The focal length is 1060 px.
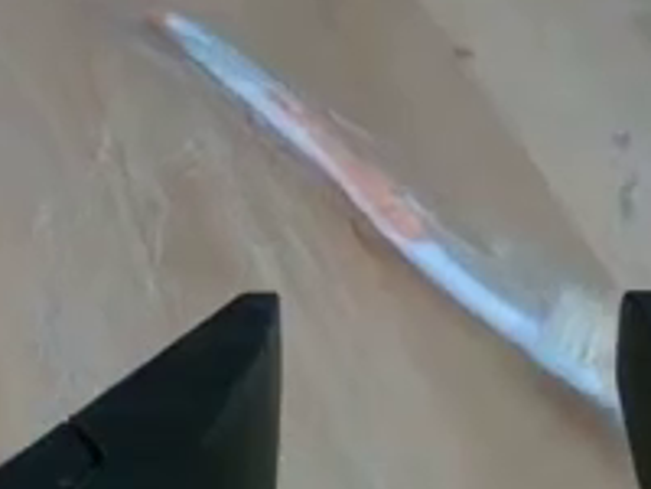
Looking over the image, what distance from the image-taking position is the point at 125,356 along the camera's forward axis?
0.23 metres

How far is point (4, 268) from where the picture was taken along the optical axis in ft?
0.81

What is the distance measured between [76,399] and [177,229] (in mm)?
47

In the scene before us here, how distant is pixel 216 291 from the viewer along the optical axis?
237mm

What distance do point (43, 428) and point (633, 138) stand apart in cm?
15.1

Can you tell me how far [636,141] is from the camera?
0.26 metres

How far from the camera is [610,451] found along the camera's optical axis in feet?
0.67

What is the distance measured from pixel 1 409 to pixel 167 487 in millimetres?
167

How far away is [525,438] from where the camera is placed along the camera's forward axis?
20.9 centimetres

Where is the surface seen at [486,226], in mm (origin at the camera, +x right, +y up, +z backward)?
(37, 4, -242)

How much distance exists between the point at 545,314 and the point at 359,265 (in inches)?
1.66

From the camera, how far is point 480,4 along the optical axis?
0.963 feet

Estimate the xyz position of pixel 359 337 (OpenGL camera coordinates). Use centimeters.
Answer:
(0.7, -1.9, -22.7)

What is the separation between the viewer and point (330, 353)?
0.738 feet

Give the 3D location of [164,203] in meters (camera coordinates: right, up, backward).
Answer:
(-0.039, 0.010, -0.255)

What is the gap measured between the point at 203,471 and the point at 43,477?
1.1 cm

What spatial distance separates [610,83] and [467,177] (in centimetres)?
5.0

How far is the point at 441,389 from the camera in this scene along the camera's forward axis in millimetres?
217
